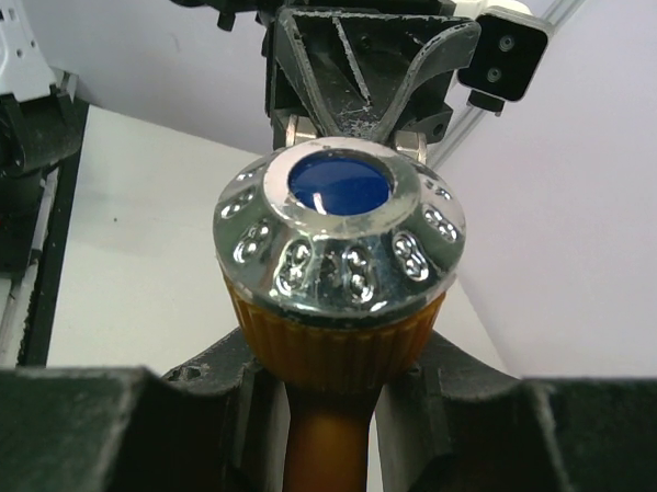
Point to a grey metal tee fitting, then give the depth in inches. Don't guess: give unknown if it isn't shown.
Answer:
unknown
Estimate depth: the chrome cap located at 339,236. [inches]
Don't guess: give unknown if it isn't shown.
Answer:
3 inches
